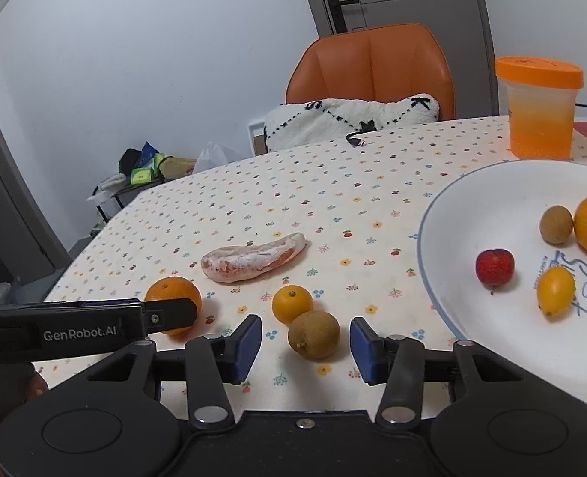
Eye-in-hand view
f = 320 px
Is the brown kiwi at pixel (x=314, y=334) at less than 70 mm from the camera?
No
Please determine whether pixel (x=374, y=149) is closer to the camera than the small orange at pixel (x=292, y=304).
No
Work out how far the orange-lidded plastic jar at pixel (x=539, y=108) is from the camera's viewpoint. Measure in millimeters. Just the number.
222
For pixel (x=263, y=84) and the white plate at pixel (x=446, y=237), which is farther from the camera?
pixel (x=263, y=84)
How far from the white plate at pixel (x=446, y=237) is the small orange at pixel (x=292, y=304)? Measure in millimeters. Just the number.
99
